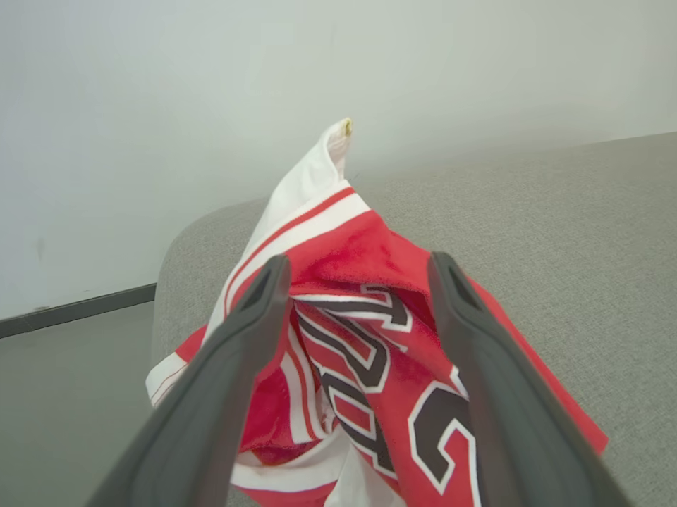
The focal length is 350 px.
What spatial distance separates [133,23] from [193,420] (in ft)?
1.70

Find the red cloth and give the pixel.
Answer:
[368,352]

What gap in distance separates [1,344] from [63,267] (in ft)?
0.54

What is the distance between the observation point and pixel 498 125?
680mm

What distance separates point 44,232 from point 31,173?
125 millimetres

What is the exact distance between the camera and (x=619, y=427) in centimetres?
22.8

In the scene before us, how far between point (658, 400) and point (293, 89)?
0.55 metres

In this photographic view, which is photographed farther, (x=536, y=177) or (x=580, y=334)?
(x=536, y=177)

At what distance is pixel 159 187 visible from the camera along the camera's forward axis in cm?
59.5

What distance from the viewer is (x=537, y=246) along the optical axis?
33.7 centimetres

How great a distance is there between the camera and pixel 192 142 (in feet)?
1.80

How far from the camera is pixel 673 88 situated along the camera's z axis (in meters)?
0.73

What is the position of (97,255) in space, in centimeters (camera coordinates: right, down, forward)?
(-46.5, 0.5, 66.3)

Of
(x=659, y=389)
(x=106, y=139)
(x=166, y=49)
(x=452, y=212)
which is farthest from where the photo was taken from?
(x=106, y=139)

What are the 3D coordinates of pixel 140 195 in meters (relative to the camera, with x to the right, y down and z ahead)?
(-0.342, -0.100, 0.596)

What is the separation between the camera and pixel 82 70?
43.5 centimetres

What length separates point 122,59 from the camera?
43.9cm

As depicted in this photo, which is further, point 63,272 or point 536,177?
point 63,272
